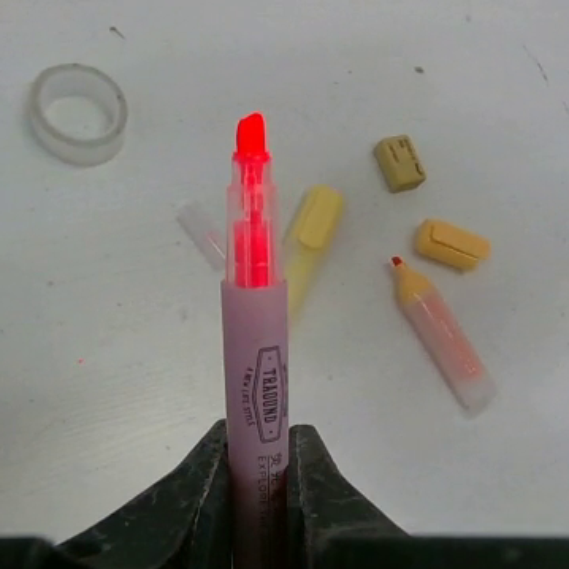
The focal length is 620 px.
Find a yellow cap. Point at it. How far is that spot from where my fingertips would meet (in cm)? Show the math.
Where the fingertips would meet: at (266, 437), depth ≈ 14.9 cm
Yellow cap: at (452, 243), depth ≈ 38.6 cm
Ahead = object depth - fingertip depth = 38.6 - 14.9 = 23.7 cm
Right of the fingertips ≈ 10.7 cm
Down from the fingertips ≈ -9.4 cm
Straight-line distance = sqrt(ahead^2 + right^2 + down^2) = sqrt(23.7^2 + 10.7^2 + (-9.4)^2) = 27.7 cm
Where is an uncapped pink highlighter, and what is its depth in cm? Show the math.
Position in the image: (255, 346)
Opposite edges: (225, 394), (287, 393)
Size in the image = sqrt((287 - 225)^2 + (394 - 393)^2) = 62 px
Physical size ≈ 1.1 cm
Depth = focal length * physical size / size in the image = 620 * 1.1 / 62 = 11.0 cm
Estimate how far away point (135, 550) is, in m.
0.074
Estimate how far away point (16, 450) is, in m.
0.294
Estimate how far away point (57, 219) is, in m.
0.328
